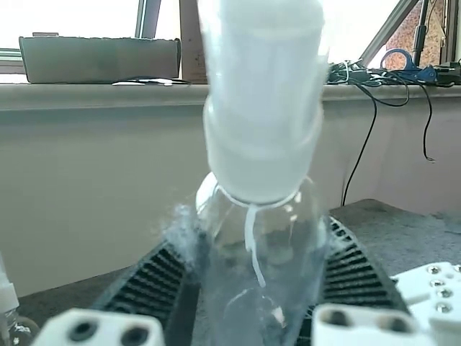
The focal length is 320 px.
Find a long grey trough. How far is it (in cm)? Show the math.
Position in the image: (97, 59)
Endpoints: (22, 59), (180, 59)
Size in pixels = 180 - 22 = 158 px
Actual size ≈ 20.2 cm
Depth = focal length * actual size / size in pixels = 320 * 20.2 / 158 = 40.9 cm
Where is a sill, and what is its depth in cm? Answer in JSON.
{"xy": [109, 93], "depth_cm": 44.6}
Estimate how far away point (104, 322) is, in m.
0.07
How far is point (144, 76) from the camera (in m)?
0.46
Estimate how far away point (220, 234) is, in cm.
10.4
